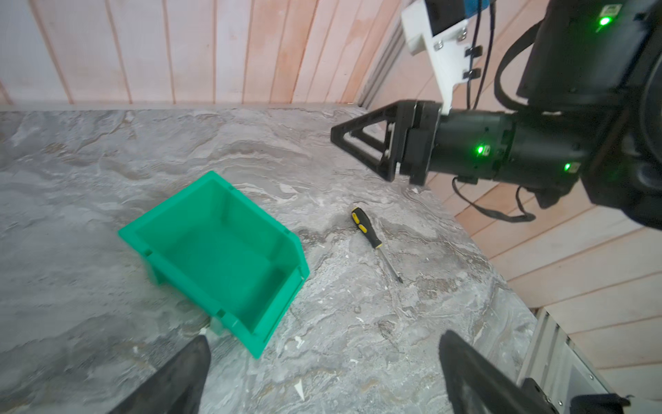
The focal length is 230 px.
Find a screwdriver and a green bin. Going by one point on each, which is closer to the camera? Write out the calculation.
Screwdriver: pixel (359, 217), depth ≈ 45.1 cm
Green bin: pixel (212, 246), depth ≈ 32.8 cm
Depths: 32.8 < 45.1
Closer to the camera: green bin
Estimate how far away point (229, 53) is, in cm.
45.7
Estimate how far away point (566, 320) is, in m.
0.55
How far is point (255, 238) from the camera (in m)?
0.33
